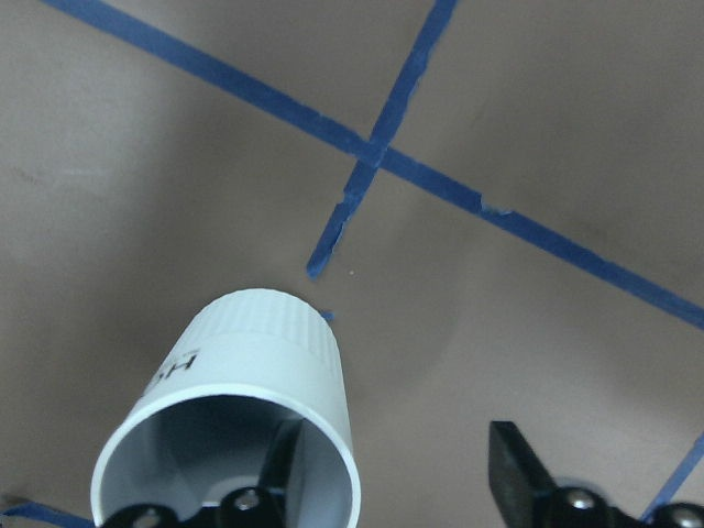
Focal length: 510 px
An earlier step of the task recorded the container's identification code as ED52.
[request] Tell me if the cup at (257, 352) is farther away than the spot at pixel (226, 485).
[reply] no
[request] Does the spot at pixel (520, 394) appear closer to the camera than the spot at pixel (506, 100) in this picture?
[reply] no
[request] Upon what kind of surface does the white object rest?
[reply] A plain greyish-brown surface with tape
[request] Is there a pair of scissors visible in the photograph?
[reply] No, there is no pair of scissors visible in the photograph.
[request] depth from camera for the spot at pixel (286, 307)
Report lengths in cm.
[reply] 22.5
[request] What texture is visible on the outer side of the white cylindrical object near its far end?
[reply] It has a band of fine parallel ridges running along its length.
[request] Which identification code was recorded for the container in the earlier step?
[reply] ED52
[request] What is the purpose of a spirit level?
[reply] A spirit level is used to check whether a surface is perfectly horizontal or vertical.
